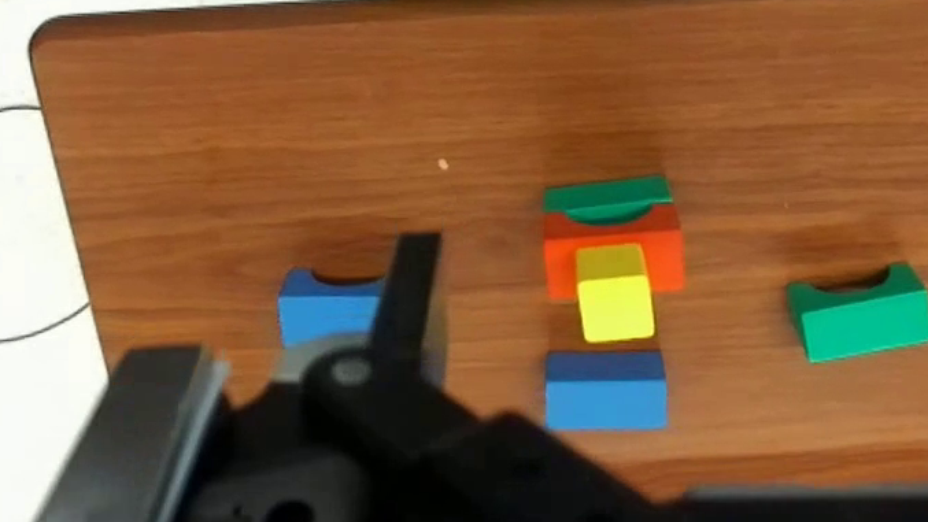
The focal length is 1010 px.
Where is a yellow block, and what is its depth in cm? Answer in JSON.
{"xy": [617, 295], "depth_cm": 40.7}
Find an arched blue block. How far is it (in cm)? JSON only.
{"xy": [325, 307], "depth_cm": 48.1}
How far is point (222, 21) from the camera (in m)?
0.47
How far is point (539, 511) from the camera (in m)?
0.08
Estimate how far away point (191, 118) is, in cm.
47.7
